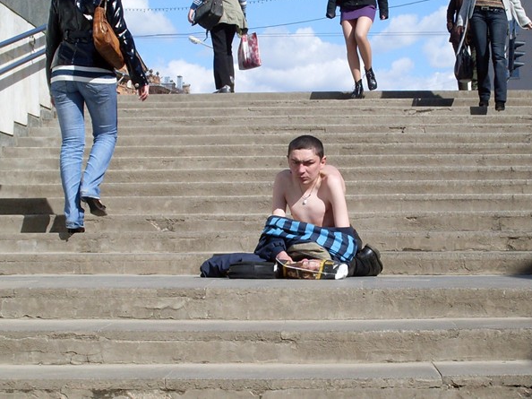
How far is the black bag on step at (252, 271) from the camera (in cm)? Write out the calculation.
Edge pixels: (227, 270), (277, 270)
Physical size ≈ 28.7 cm
Size in pixels = 277 - 227 = 50 px
Focal length ≈ 880 px
Depth = focal length · physical size / size in pixels = 880 · 28.7 / 50 = 505.1 cm
